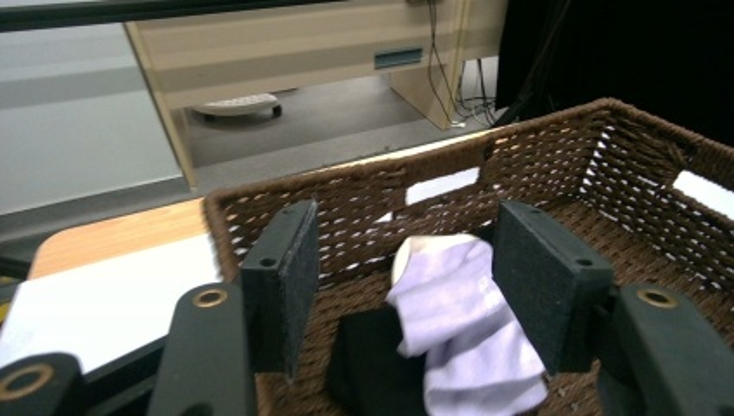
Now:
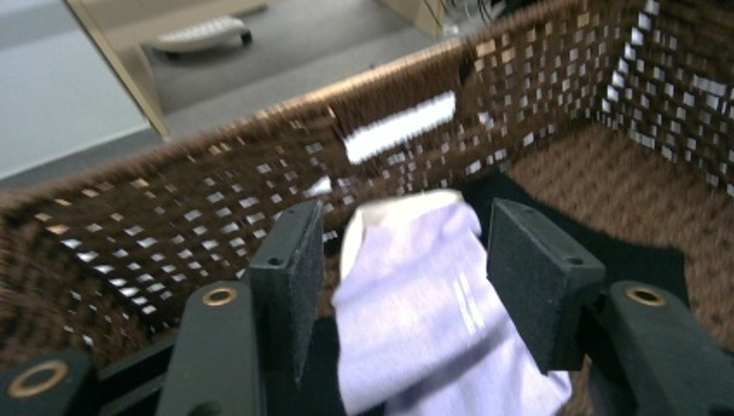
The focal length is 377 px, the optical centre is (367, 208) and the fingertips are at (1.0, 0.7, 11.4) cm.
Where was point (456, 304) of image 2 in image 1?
[479, 293]
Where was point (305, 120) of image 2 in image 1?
[387, 171]
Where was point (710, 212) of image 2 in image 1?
[655, 269]
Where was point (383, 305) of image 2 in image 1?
[429, 294]
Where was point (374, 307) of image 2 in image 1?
[423, 295]
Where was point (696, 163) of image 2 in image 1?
[645, 236]
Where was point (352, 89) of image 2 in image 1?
[417, 155]
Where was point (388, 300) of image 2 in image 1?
[433, 291]
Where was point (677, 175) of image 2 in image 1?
[633, 243]
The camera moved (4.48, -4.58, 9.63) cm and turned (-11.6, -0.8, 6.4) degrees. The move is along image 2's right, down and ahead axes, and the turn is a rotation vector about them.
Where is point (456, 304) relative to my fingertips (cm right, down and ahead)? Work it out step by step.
Match in image 1: (479, 293)
Lens distortion: small
Corrected for the turn = (479, 293) rotated by (11.6, 0.8, -6.4) degrees = (487, 203)
Disparity in y = 203 − 304 = -101 px
Pixels from centre = 203 − 208 = -5 px
Depth = (focal length × move down − pixels from centre × move ahead) / disparity = (377 × (-4.58) − (-5) × 9.63) / (-101) = (-1726.66 − (-48.15)) / (-101) = -1678.51 / (-101) = 16.6 cm
Right of the camera = (x − centre x) × depth / focal length = (456 − 367) × 16.6 / 377 = 3.9 cm
Down from the camera = (y − centre y) × depth / focal length = (304 − 208) × 16.6 / 377 = 4.2 cm
Offset = (right, down, depth) − fingertips = (3.9, 4.2, 16.6) − (1.0, 0.7, 11.4) = (2.9, 3.5, 5.2) cm
Between the fingers? no
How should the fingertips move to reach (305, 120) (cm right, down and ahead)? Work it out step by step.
Match in image 1: (387, 171)
Lens distortion: small
Corrected for the turn = (387, 171) rotated by (11.6, 0.8, -6.4) degrees = (384, 89)
Disparity in x = 384 − 305 = 79 px
Pixels from centre = 384 − 367 = 17 px
Depth = (focal length × move right − pixels from centre × move ahead) / disparity = (377 × 4.48 − 17 × 9.63) / 79 = (1688.96 − 163.71) / 79 = 1525.25 / 79 = 19.3 cm
Right of the camera = (x − centre x) × depth / focal length = (305 − 367) × 19.3 / 377 = -3.2 cm
Down from the camera = (y − centre y) × depth / focal length = (120 − 208) × 19.3 / 377 = -4.5 cm
Offset = (right, down, depth) − fingertips = (-3.2, -4.5, 19.3) − (1.0, 0.7, 11.4) = (-4.2, -5.2, 7.9) cm
Between the fingers? no
